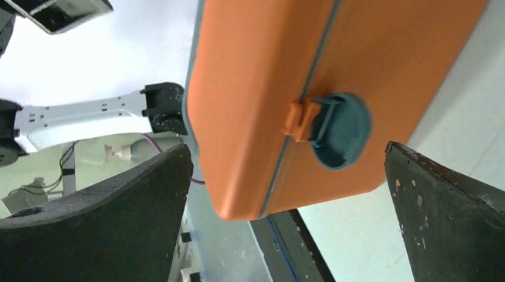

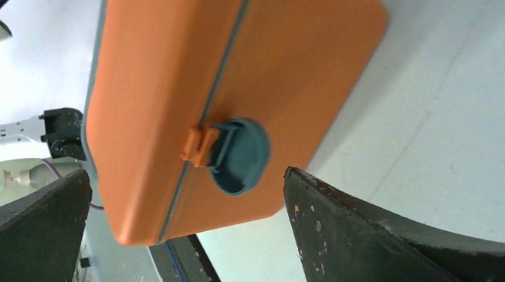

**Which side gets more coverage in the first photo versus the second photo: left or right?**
left

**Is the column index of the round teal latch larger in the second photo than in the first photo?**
no

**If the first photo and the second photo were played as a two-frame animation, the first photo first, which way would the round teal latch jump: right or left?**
left

